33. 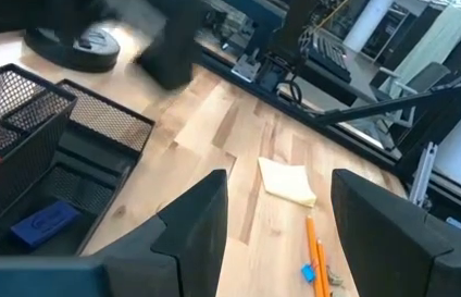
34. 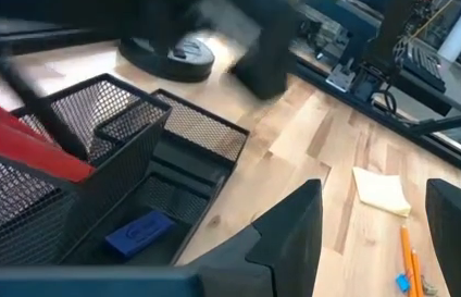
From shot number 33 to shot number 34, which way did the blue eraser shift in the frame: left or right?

right

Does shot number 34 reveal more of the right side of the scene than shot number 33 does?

no

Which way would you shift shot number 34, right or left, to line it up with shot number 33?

left

